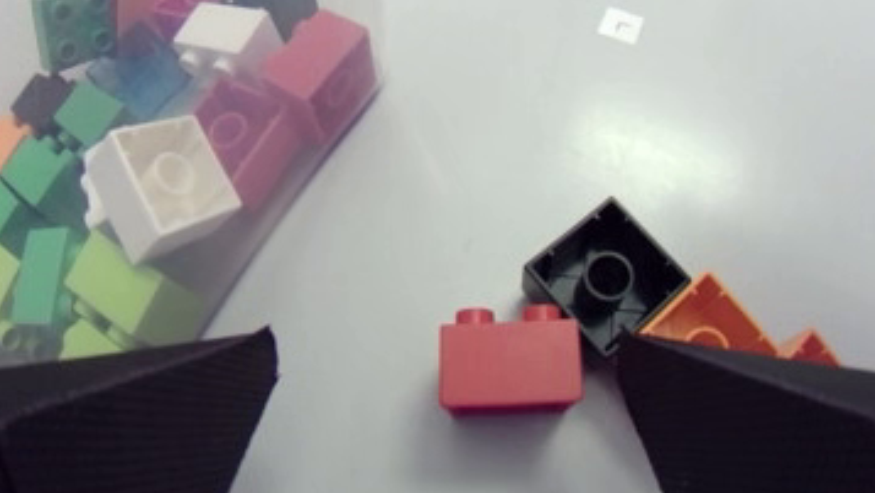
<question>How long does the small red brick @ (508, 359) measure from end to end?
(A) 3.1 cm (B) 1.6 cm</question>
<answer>A</answer>
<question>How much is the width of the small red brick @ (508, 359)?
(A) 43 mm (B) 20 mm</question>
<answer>B</answer>
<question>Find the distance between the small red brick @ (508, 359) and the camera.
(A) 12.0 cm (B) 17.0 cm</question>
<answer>A</answer>
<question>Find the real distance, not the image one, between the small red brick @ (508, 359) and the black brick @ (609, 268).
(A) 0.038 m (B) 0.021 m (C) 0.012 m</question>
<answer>A</answer>
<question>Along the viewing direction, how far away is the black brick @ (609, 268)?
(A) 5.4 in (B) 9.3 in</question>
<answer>A</answer>
